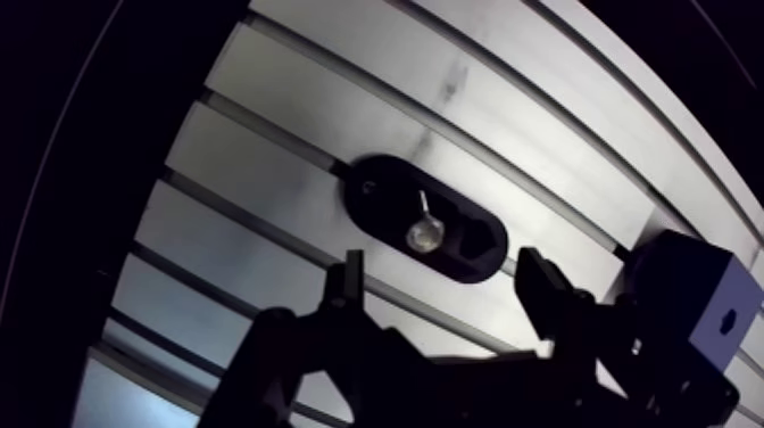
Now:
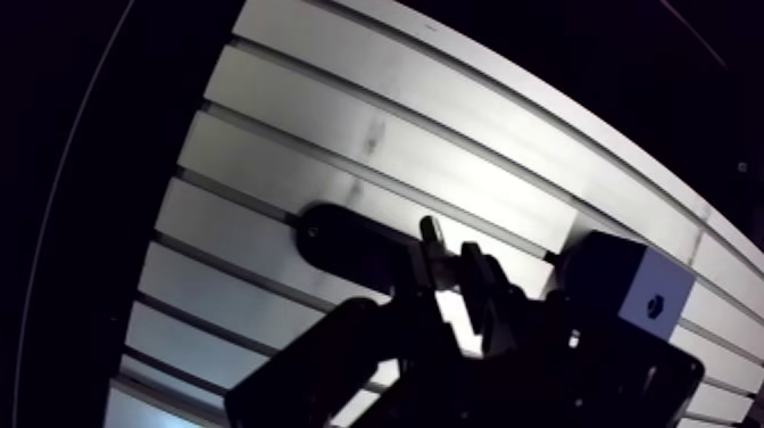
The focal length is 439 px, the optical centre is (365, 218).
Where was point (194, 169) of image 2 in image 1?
[226, 93]
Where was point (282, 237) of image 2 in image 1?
[327, 190]
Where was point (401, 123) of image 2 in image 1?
[485, 71]
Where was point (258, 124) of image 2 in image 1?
[313, 48]
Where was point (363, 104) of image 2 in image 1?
[444, 41]
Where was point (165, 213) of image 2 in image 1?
[180, 145]
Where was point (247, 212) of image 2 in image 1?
[285, 153]
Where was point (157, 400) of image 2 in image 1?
[144, 376]
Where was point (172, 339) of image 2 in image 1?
[169, 305]
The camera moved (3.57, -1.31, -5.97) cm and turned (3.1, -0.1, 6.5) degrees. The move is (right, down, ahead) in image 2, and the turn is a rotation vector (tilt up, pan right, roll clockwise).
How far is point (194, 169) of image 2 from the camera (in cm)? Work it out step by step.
Match in image 1: (226, 93)
Lens distortion: too large to triangulate
Depth by eye ≈ 28.7 cm
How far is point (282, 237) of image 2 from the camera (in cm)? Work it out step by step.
Match in image 1: (327, 190)
Lens distortion: small
Corrected for the turn = (327, 190) rotated by (-3.1, 0.1, -6.5) degrees = (326, 218)
Disparity in x = 326 - 282 = 44 px
Pixels from centre = 326 - 365 = -39 px
Depth = (focal length · move right - pixels from centre · move ahead) / disparity = (439 · 3.57 - (-39) · (-5.97)) / 44 = (1567.23 - 232.83) / 44 = 1334.4 / 44 = 30.3 cm
